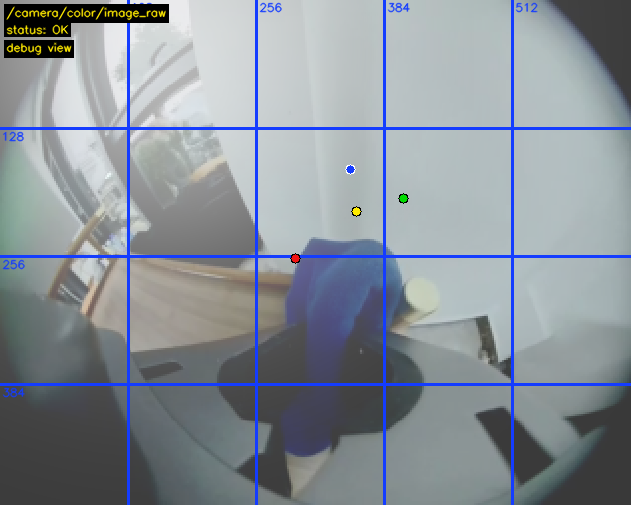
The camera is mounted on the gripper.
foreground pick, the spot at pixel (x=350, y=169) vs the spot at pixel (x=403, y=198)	the spot at pixel (x=350, y=169)
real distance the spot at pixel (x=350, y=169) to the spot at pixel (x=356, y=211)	5.4 centimeters
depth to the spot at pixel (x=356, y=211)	17.9 centimeters
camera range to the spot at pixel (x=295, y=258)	23.3 centimeters
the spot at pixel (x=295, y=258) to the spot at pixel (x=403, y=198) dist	17.5 centimeters
